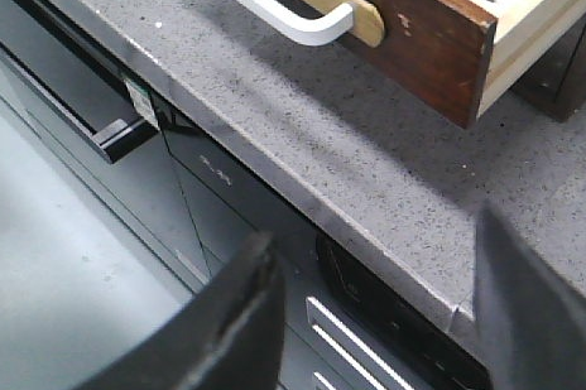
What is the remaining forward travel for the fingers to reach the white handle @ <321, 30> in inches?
approximately 8.6 inches

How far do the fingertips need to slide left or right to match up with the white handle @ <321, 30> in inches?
1.2 inches to the left

